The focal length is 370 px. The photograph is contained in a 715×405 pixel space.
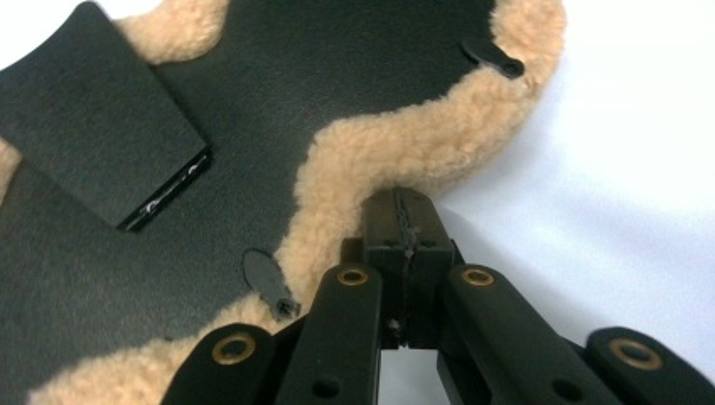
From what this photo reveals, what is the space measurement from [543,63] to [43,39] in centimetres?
21.2

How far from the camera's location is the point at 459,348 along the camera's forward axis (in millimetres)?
70

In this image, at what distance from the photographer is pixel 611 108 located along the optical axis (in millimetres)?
136

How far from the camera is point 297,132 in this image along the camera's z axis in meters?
0.132

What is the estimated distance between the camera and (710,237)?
115 mm

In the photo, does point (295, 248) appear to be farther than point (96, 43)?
No

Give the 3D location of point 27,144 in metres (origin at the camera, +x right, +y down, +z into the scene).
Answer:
(-0.117, -0.021, 0.130)

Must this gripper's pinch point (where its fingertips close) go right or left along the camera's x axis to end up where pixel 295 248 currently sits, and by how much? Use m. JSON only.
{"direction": "left", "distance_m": 0.027}

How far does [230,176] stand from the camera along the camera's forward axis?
129 mm

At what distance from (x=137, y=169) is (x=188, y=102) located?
0.037 meters

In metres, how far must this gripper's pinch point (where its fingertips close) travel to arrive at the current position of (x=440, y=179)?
0.023

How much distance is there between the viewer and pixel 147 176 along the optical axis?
4.86 inches

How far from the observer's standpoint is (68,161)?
127 mm

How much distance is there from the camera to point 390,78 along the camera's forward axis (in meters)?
0.136

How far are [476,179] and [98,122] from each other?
13.7 cm

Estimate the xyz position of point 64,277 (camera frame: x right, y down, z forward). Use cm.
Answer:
(-9.1, 2.3, 11.3)

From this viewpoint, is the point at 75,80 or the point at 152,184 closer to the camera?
the point at 152,184

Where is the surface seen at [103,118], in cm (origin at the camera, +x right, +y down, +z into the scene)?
(-9.4, -3.1, 13.6)

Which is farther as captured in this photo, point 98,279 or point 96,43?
point 96,43

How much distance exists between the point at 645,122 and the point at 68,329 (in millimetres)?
203

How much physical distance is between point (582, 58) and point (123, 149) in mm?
171

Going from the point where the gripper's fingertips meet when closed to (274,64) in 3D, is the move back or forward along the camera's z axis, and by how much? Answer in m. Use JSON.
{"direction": "forward", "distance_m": 0.033}

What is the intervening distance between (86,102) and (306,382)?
146 millimetres

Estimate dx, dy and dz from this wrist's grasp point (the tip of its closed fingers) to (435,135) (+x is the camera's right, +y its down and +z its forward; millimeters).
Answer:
(17, -28, 7)

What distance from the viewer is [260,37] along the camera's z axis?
0.496 feet
